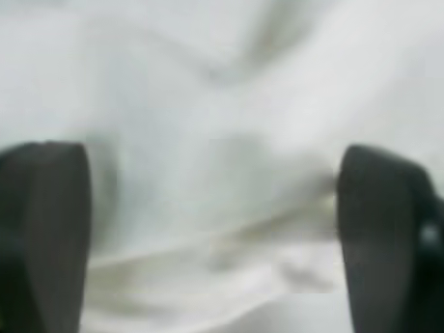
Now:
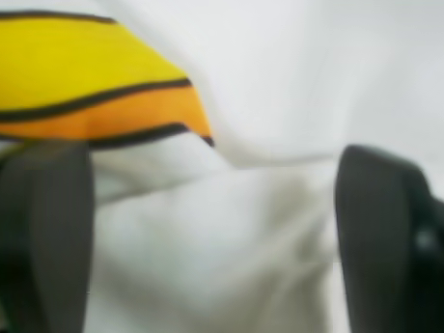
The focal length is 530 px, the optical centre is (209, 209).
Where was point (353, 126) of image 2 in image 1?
out of view
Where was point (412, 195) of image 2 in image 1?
on the gripper
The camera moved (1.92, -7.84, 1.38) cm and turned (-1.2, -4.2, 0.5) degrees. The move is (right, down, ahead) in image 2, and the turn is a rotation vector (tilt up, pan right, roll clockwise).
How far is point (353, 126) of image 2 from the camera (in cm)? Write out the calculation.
Same point in image 1: out of view, so can't triangulate
Depth by eye ≈ 17.4 cm
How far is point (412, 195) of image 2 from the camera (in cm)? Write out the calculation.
Same point in image 1: it moves with the camera, so can't triangulate
Depth by eye ≈ 8.4 cm
